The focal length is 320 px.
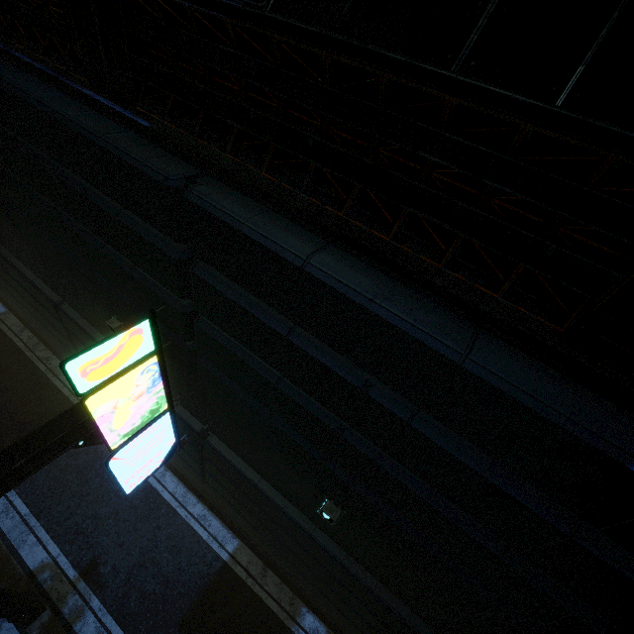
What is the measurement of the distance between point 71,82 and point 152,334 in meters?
3.51

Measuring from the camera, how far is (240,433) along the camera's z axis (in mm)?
6328

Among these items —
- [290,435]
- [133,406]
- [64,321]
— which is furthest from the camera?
[64,321]

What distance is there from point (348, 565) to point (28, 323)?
17.4 metres

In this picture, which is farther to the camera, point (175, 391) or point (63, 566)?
point (63, 566)

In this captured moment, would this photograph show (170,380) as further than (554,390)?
Yes

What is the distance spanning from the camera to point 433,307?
267 cm

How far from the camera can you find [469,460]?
286 cm

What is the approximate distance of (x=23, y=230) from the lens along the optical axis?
714 cm

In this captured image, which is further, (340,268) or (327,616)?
(327,616)

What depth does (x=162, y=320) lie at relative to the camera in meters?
5.17

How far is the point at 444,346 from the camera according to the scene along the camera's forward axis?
2432mm

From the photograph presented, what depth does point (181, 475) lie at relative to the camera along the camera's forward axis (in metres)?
12.0

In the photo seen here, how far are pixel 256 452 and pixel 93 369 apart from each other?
3.37 m

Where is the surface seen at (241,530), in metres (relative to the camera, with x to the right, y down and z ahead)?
(-2.60, 7.33, 10.89)

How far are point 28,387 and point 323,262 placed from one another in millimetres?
16140

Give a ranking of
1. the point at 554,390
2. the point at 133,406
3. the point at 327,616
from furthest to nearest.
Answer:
the point at 327,616 > the point at 133,406 > the point at 554,390

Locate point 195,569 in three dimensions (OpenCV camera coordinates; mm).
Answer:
(-3918, 8140, 10234)

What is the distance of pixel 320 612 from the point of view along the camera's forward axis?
1013 cm

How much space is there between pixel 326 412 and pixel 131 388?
3401 millimetres

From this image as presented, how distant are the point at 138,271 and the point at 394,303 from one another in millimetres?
4200

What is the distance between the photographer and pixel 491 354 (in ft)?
7.91

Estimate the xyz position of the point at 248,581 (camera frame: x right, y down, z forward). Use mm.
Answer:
(-2236, 8575, 10297)
